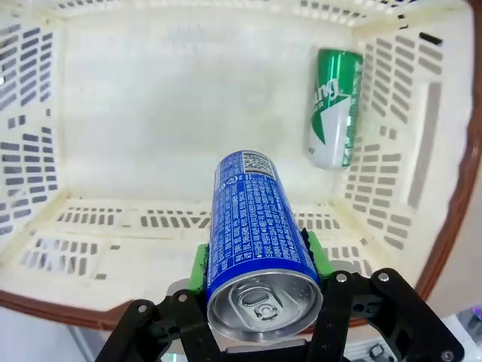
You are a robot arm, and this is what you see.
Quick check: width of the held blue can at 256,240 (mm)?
The held blue can at 256,240: about 45 mm.
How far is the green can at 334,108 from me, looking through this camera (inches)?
Somewhere near 10.5 in.
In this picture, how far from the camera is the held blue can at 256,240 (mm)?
Looks like 114 mm.
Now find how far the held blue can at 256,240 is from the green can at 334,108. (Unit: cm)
My estimate is 20.6 cm.
